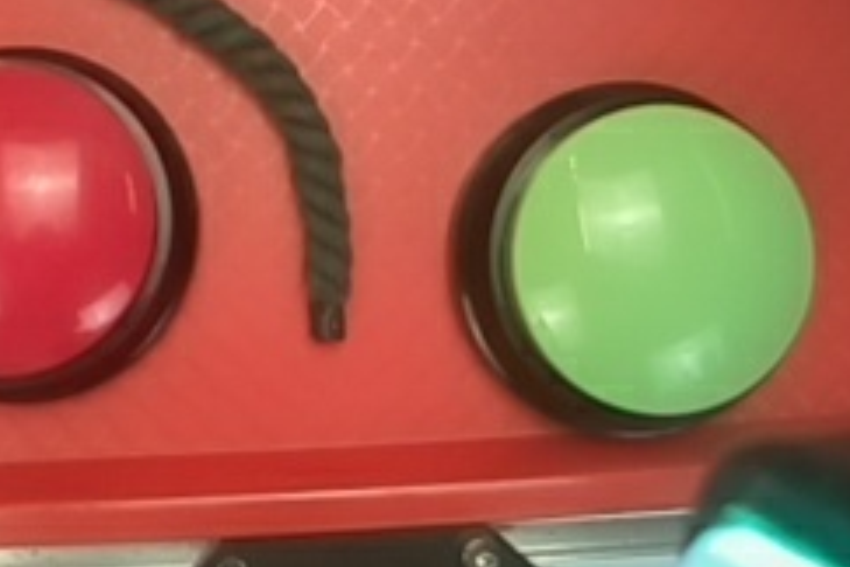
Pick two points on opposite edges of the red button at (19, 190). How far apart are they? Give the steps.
Real size ≈ 8.3 cm
Opposite edges: (19, 54), (19, 400)
Apparent size = 400 - 54 = 346 px
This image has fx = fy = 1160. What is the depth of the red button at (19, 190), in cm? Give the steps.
Depth = focal length · real size / apparent size = 1160 · 8.3 / 346 = 27.8 cm
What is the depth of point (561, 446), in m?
0.29
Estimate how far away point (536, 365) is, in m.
0.27
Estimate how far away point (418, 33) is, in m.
0.30
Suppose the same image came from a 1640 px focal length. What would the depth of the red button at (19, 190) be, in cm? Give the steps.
Depth = focal length · real size / apparent size = 1640 · 8.3 / 346 = 39.3 cm
